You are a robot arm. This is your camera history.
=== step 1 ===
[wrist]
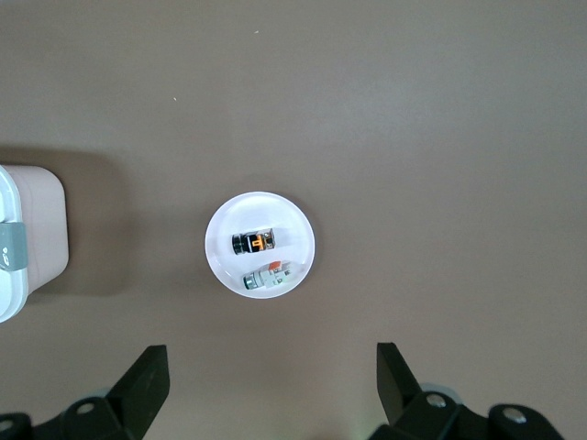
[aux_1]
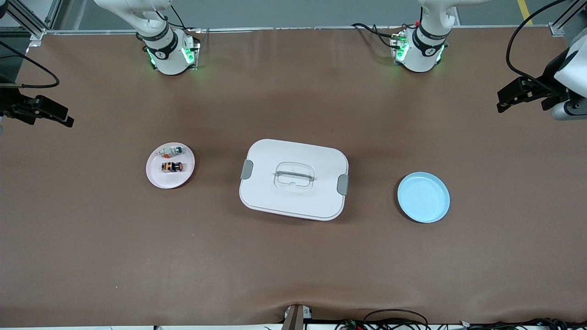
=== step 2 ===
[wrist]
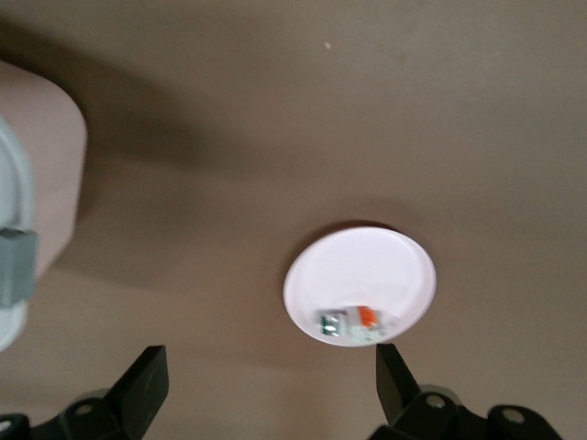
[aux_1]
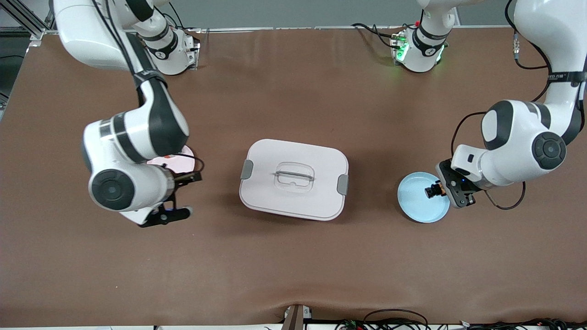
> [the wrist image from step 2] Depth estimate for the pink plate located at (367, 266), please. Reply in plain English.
Approximately 0.434 m.
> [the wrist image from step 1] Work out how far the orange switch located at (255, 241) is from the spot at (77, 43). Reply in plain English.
Around 0.427 m, point to point.
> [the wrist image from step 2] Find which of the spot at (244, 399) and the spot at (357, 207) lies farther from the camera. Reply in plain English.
The spot at (244, 399) is further.
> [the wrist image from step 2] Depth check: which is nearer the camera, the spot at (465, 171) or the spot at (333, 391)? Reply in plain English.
I'd say the spot at (465, 171).
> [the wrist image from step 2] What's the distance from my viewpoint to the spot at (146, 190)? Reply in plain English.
0.388 m.
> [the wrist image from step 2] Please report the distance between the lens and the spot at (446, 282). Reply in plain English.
Roughly 0.455 m.
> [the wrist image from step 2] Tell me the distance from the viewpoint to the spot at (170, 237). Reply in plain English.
Somewhere near 0.416 m.
